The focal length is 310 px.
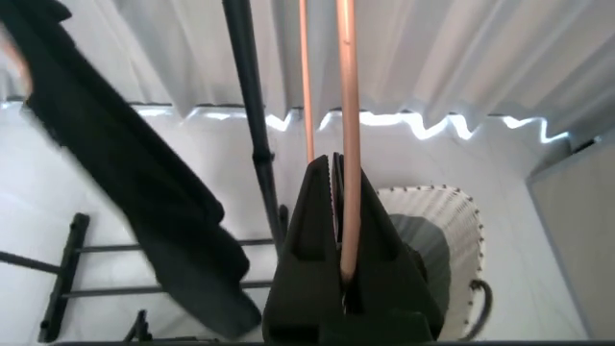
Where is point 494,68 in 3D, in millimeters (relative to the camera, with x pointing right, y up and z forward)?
(636, 358, 1038)

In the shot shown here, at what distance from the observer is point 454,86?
1.100 metres

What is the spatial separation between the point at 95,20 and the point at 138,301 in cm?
92.3

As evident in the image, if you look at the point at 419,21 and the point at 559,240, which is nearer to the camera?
the point at 419,21

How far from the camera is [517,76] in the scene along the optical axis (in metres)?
1.034

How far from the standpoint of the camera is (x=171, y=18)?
0.994 metres

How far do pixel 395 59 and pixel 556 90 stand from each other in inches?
26.87

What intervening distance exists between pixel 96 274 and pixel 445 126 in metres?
1.437

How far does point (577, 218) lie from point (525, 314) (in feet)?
1.210

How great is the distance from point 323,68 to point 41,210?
1142 mm

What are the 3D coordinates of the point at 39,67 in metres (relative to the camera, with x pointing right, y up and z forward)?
(-0.220, 0.089, 0.253)

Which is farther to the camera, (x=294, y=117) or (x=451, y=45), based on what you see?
(x=294, y=117)

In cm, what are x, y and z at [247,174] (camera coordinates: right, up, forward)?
(-22.7, 0.1, 121.4)

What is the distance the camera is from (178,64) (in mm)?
1135

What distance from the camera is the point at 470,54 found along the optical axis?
96.8 cm

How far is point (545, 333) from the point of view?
0.983m

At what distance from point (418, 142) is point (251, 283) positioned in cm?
85.5

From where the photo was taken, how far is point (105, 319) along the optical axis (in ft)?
3.205

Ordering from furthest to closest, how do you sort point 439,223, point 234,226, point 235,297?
point 234,226, point 439,223, point 235,297

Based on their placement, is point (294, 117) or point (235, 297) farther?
point (294, 117)

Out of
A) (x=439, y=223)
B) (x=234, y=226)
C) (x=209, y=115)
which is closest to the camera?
(x=439, y=223)

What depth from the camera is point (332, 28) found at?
0.920m

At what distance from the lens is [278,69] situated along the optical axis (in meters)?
1.113
